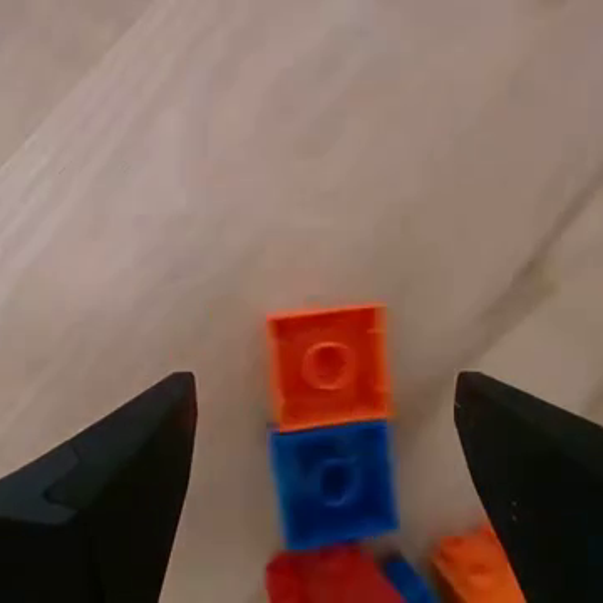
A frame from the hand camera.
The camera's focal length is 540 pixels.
Question: With a gradient filter shading the lower part of the frame, which of the blue block at x=330, y=459 or the red block at x=330, y=575 receives heavier shading?
A) the blue block B) the red block
Answer: B

Question: If the photo were flipped upside down, which of the blue block at x=330, y=459 or the orange block at x=327, y=342 would end up nearer the bottom edge?
A) the blue block B) the orange block
Answer: B

